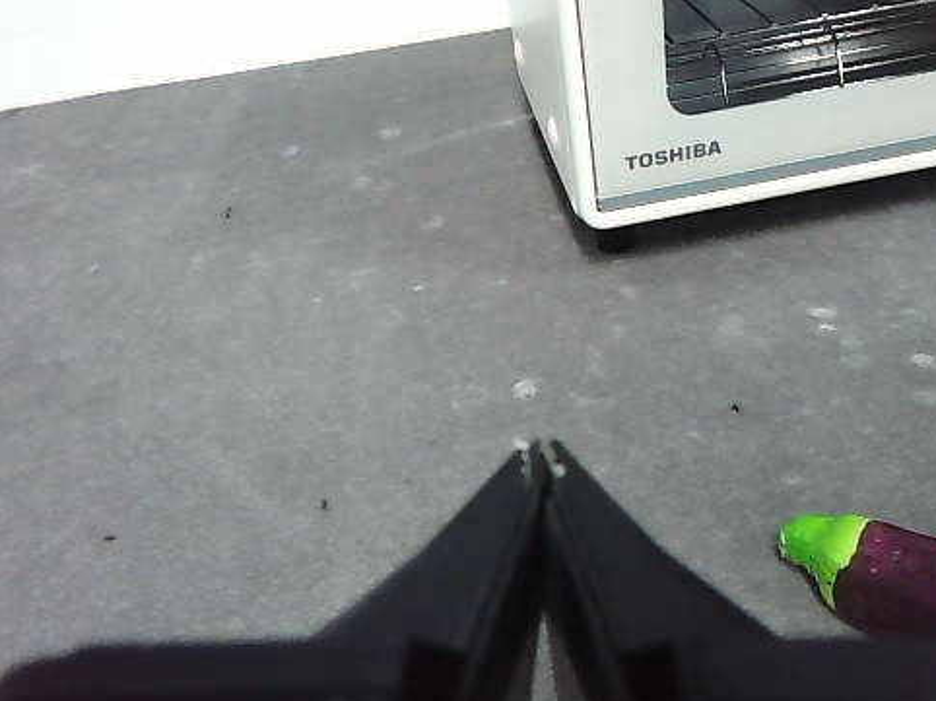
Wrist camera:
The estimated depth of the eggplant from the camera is 22 cm.
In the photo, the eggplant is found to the right of the gripper.
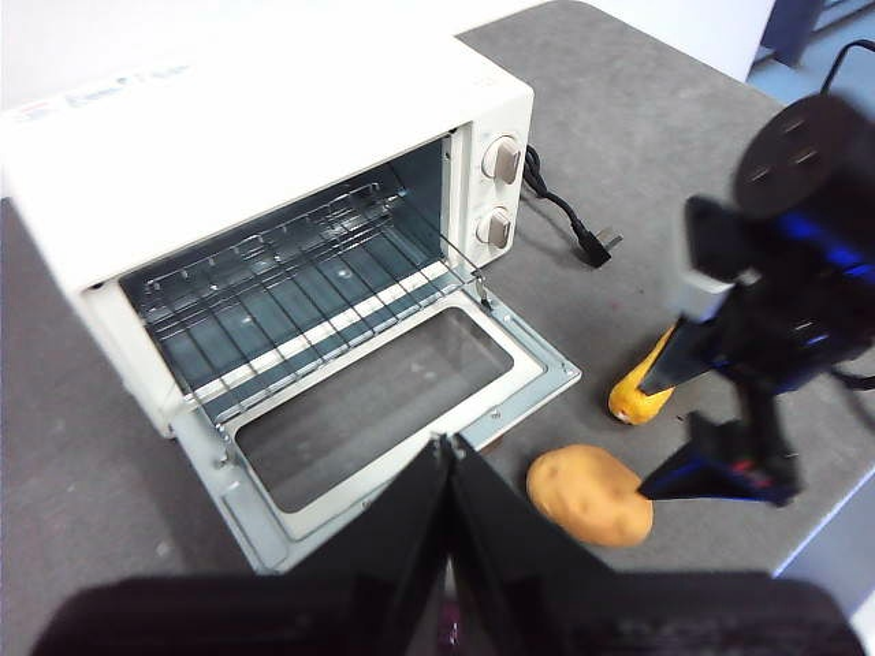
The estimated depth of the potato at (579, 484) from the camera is 44 cm.
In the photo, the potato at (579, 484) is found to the right of the gripper.
